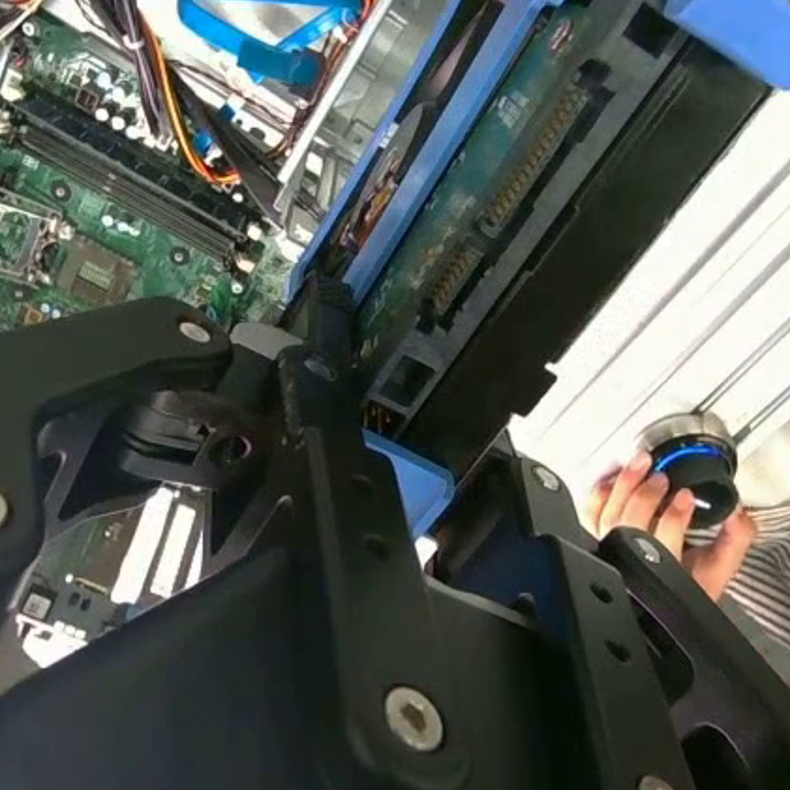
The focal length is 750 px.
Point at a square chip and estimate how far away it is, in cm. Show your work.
Pixel: (96, 274)
Opposite edges: (65, 260), (127, 291)
Size in the image = √((127 − 65)² + (291 − 260)²) = 69 px
Physical size ≈ 4.0 cm
Depth = focal length × physical size ÷ size in the image = 750 × 4.0 ÷ 69 = 43.5 cm
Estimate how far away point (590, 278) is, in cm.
11.0
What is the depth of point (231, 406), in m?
0.109
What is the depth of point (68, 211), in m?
0.430
